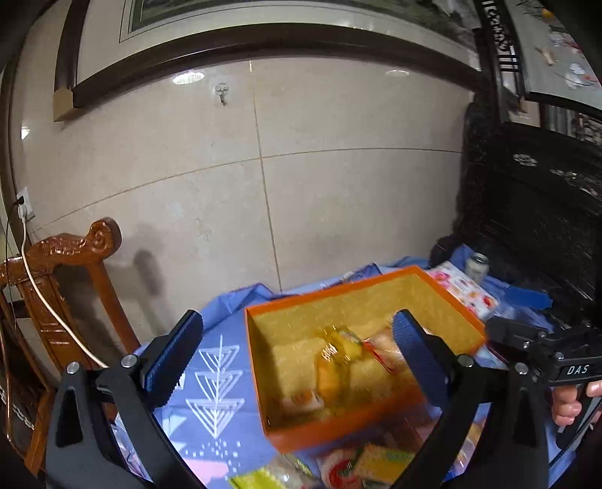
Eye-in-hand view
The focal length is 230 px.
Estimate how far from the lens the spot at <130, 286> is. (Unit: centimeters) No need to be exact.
Close to 44 centimeters.
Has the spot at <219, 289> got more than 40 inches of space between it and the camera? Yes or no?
no
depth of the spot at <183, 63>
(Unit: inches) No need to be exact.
It's about 11 inches away.
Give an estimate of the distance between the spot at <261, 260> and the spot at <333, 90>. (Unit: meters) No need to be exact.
Best guess: 0.38 meters.
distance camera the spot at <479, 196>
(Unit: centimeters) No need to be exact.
Maybe 44 centimeters.
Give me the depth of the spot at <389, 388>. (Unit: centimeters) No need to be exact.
The spot at <389, 388> sits about 31 centimeters away.
